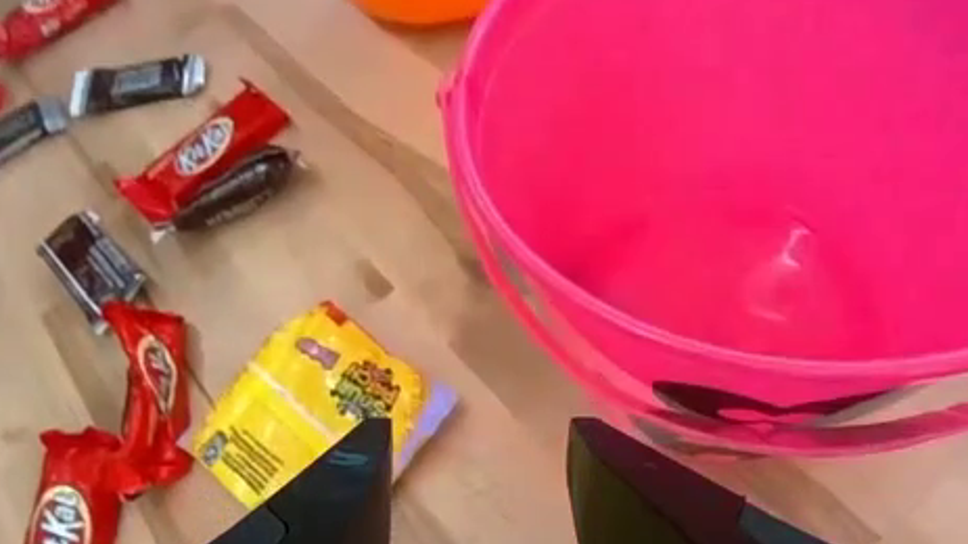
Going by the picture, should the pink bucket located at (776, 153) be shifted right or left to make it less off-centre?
left
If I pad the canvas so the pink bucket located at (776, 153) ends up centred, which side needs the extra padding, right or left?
right
